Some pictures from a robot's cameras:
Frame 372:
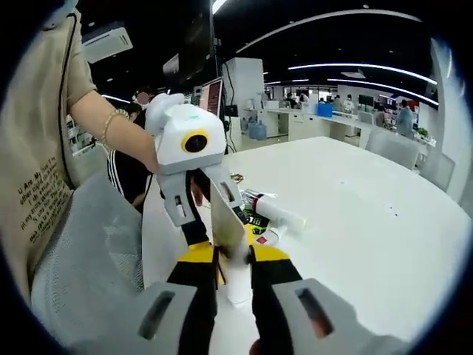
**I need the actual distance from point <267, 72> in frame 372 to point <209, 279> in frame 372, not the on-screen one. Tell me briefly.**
Looks like 642.5 cm.

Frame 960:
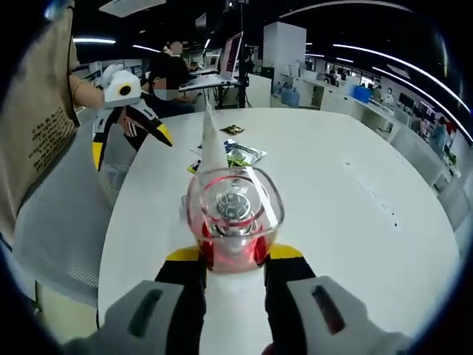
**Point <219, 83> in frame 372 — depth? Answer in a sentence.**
It's roughly 61.1 cm from the lens.

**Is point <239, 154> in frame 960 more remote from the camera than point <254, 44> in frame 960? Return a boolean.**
False

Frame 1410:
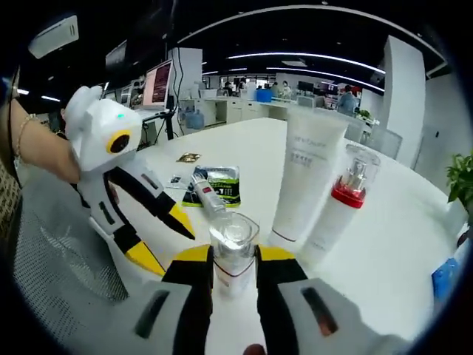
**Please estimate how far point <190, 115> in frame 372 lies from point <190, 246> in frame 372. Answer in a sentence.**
My estimate is 12.2 cm.

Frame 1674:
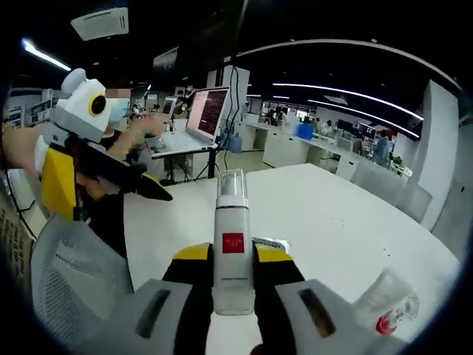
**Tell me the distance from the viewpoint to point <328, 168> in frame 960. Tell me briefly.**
Around 34.4 cm.

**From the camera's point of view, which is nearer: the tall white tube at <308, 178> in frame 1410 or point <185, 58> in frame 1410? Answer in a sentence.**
The tall white tube at <308, 178> in frame 1410 is in front.

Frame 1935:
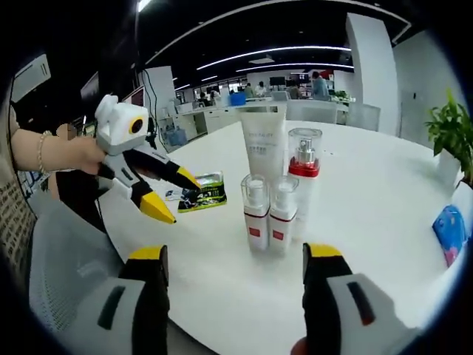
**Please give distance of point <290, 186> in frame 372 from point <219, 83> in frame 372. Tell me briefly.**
~53.6 cm

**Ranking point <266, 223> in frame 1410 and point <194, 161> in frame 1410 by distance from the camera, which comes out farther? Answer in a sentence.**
It would be point <194, 161> in frame 1410.

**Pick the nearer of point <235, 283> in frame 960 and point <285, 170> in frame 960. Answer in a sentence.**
That's point <235, 283> in frame 960.

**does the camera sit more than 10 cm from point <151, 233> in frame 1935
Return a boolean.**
True

